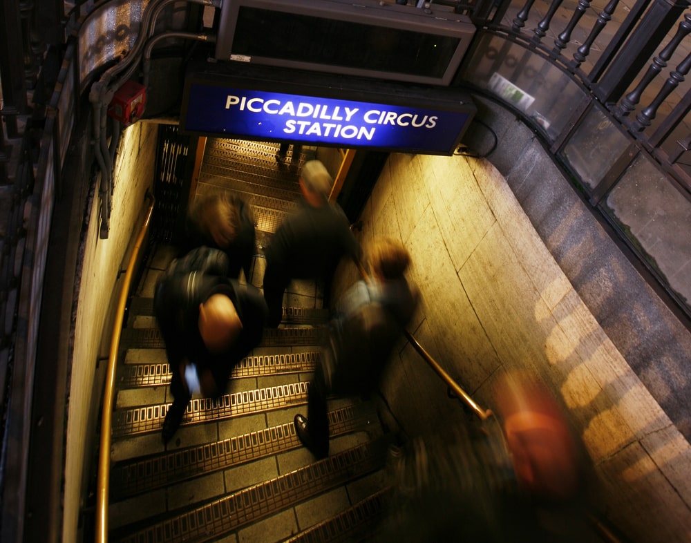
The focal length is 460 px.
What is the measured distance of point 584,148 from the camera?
3.12 m

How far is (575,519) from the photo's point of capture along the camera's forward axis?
270 cm

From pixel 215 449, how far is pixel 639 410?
3040 mm

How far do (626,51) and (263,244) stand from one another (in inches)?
187

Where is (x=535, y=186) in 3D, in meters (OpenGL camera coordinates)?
(1.40, 0.63, -3.41)

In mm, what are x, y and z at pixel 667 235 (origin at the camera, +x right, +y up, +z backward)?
(1813, 204, -2615)

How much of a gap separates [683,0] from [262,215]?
5.14 m

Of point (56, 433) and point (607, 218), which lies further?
point (607, 218)

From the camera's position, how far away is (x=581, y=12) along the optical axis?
299 cm

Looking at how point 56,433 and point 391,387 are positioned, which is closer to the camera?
point 56,433

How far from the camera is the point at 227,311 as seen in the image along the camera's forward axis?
9.31 ft

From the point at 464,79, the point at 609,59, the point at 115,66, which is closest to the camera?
the point at 115,66

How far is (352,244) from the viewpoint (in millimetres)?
3963

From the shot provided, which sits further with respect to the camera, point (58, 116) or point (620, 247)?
point (620, 247)

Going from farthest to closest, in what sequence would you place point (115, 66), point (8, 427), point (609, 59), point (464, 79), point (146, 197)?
point (146, 197), point (464, 79), point (609, 59), point (115, 66), point (8, 427)

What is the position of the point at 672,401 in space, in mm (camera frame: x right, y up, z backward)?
(1749, -693, -2480)

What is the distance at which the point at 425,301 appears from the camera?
486cm

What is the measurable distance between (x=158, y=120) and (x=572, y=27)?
9.64ft

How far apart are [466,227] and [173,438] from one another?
309 cm

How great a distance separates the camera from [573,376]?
3141 mm

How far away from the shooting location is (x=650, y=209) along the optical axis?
8.85ft

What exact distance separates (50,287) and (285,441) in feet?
8.86

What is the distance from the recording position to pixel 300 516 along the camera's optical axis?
12.2 feet
